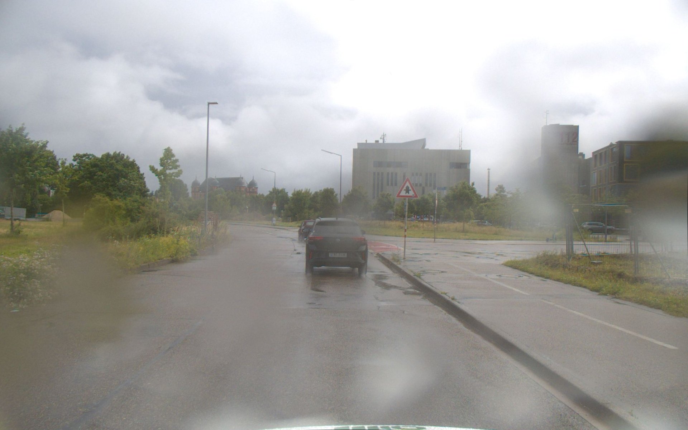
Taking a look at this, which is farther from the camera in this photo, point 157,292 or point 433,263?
point 433,263

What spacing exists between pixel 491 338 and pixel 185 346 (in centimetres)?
405

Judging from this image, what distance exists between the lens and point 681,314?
9104mm

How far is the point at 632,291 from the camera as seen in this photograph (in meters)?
11.4

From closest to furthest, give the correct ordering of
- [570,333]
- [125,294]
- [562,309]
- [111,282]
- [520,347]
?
1. [520,347]
2. [570,333]
3. [562,309]
4. [125,294]
5. [111,282]

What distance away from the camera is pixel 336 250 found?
1548 cm

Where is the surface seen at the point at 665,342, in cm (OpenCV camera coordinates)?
(384, 152, 704)

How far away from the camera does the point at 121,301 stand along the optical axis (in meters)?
10.7

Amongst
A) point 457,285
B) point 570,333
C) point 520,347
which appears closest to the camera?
point 520,347

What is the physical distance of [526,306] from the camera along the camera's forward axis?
988 cm

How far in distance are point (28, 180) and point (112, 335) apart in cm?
2418

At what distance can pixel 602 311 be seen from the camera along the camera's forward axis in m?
9.57

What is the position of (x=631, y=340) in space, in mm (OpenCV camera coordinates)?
(3419, 1489, 7009)

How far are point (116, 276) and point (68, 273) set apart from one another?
2.85m

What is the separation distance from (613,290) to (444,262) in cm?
844

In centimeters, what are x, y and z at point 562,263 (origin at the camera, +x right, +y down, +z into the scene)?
(620, 143, 1685)

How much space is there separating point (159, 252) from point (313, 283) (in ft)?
22.8

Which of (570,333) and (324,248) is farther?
(324,248)

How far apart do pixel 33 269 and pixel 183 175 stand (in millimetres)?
27171

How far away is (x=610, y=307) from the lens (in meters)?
9.77

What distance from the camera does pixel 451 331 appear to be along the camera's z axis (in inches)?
324

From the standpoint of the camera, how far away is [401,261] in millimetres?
19861

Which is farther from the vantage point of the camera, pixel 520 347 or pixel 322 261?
pixel 322 261
